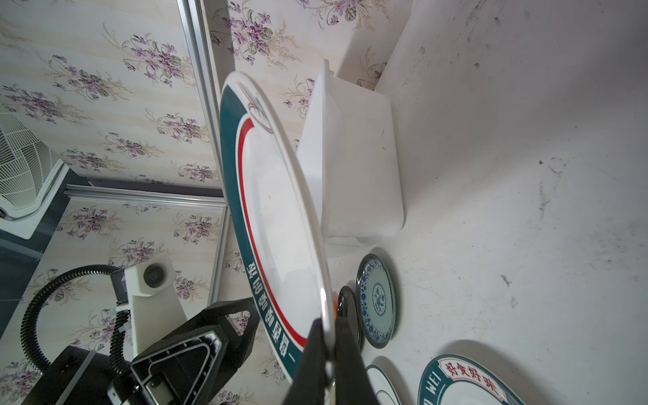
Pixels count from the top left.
Guess how far the point at [58, 297] is from the lens. Answer in inches.
Answer: ~28.9 inches
Report the depth value at the point at [115, 247]. Answer in inches.
Answer: ~32.9 inches
Along the viewing direction, how far away is the point at [444, 129] in inches?
Answer: ~11.9 inches
The point at [75, 119] closer than the point at [393, 92]?
Answer: no
From the camera, how far is the point at [257, 17] in inches?
Answer: ~18.4 inches
